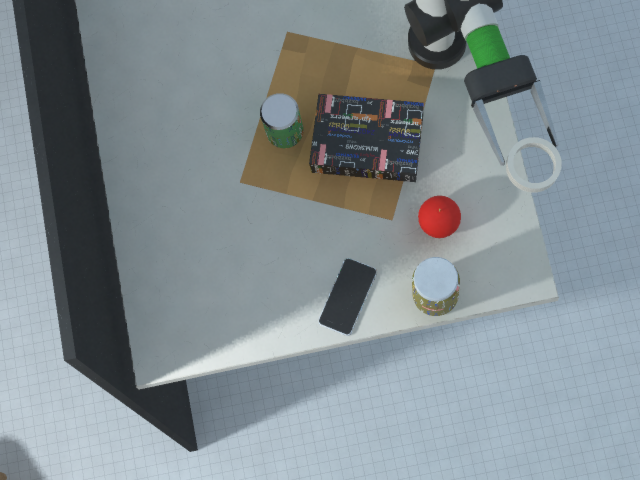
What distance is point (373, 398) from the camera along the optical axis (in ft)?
10.777

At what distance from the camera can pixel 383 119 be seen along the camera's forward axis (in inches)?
100.30

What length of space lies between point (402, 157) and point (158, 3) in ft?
2.020

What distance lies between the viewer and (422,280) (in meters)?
2.381

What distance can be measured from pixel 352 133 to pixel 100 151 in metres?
0.506

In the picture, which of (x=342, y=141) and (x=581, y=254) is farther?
(x=581, y=254)

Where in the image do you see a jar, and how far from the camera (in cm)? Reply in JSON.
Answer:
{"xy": [435, 286], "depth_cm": 237.6}

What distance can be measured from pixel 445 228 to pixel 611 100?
3.821 ft

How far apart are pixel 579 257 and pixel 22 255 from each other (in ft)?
4.699

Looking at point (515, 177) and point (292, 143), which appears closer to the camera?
point (515, 177)

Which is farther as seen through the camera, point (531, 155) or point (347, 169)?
point (531, 155)

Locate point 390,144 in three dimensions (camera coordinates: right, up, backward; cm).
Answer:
(13.4, 18.2, -253.2)

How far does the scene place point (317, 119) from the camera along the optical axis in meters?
2.558

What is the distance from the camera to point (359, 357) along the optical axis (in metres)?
3.316

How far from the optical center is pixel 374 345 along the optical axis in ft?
10.898

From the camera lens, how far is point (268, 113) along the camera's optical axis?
2508 millimetres

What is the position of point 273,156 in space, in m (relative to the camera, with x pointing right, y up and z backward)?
(-0.091, 0.163, -2.600)

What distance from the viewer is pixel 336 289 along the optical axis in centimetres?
250.8
